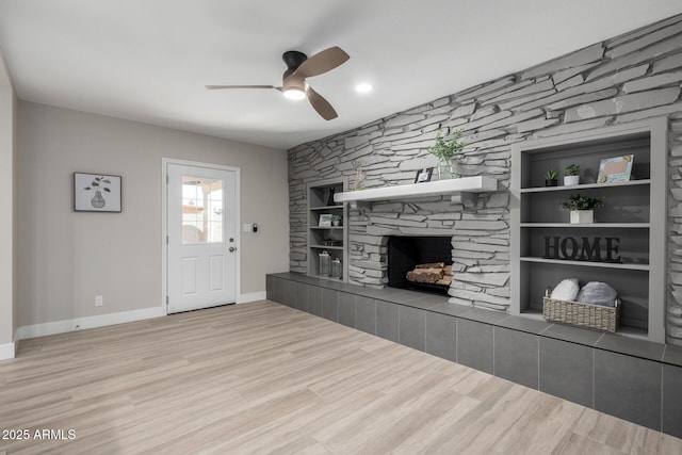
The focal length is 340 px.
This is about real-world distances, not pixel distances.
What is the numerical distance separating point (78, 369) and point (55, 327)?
1293mm

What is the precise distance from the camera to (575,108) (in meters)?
2.57

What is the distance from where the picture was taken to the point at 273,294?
5.26 metres

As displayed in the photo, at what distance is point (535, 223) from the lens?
296 centimetres

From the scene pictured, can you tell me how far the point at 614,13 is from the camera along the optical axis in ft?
6.96

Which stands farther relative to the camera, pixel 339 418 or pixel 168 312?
pixel 168 312

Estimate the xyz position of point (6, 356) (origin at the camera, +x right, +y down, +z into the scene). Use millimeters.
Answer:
(-2913, 1125, 2965)

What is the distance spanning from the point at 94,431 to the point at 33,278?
250cm

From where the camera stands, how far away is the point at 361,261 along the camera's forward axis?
14.3 ft

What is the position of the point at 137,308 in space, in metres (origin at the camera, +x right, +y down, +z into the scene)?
(-2.52, 1.01, 4.23)

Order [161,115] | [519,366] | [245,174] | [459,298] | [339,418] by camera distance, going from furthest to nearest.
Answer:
[245,174] > [161,115] > [459,298] > [519,366] > [339,418]

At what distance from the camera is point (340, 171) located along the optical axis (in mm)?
4691

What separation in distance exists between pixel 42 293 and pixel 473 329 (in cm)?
434

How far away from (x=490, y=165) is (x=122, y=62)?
10.6 ft

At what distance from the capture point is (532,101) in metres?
2.81

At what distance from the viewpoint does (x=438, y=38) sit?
7.84 ft

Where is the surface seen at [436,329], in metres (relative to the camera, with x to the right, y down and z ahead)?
(0.86, 0.92, 3.06)

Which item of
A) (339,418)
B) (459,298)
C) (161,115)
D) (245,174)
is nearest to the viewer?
(339,418)

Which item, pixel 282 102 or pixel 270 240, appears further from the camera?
pixel 270 240

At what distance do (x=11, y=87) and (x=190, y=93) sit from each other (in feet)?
4.71

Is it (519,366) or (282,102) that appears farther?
(282,102)

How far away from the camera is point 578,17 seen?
2166 millimetres

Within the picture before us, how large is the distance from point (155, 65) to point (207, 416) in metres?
2.66
